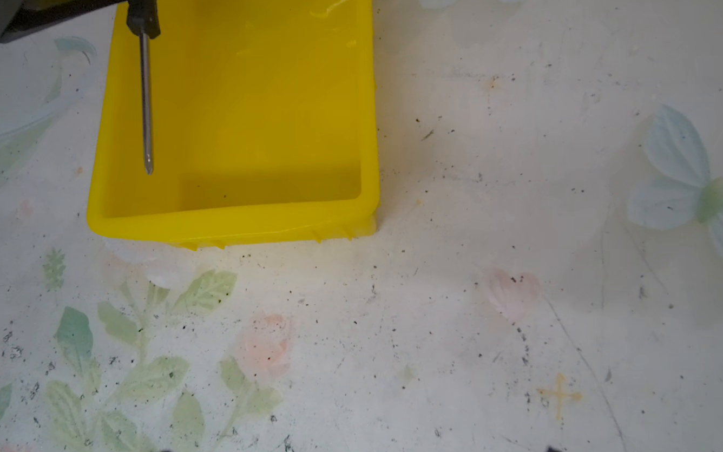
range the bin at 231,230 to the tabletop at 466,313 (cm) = 15.7
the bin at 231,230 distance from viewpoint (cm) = 20.3
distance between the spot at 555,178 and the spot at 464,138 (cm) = 6.8
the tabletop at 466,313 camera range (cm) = 24.0
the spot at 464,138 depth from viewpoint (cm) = 27.4
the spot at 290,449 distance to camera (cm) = 23.5
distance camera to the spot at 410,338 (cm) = 24.2
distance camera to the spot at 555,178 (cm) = 25.5
